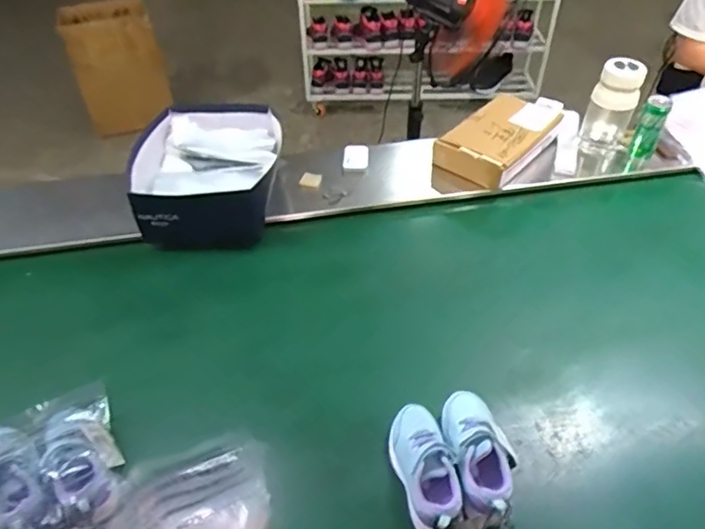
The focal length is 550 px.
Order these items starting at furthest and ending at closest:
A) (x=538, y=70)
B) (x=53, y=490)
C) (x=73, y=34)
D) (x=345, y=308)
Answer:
1. (x=538, y=70)
2. (x=73, y=34)
3. (x=345, y=308)
4. (x=53, y=490)

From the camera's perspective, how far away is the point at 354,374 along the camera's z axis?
0.960m

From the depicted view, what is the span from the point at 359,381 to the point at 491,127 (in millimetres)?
640

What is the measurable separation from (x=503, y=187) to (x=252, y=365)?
647 millimetres

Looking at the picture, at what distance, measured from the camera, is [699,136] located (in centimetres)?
122.6

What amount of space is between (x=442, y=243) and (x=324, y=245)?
0.767 ft

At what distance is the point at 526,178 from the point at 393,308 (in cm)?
48.9

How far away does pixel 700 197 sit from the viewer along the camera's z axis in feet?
3.865

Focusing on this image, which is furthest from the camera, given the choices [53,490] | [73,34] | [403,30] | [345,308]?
[403,30]

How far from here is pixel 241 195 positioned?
1.028 meters

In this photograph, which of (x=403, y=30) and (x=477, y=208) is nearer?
(x=477, y=208)

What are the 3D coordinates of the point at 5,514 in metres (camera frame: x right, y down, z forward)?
(-0.422, 0.304, 0.663)

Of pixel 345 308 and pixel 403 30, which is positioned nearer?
pixel 345 308

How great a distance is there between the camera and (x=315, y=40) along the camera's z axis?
6.853 ft

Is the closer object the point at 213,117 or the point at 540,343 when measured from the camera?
the point at 540,343

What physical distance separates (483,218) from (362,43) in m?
1.279

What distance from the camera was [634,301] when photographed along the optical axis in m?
1.044

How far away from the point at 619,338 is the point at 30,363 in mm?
1078

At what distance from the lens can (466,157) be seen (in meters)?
1.153

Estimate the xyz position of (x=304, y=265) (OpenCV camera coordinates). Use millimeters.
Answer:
(-91, 2, 1035)

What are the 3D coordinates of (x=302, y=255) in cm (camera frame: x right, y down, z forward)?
(-9.6, -1.8, 105.2)

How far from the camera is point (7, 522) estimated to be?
0.659m

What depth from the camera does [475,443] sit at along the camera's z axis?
73.0cm
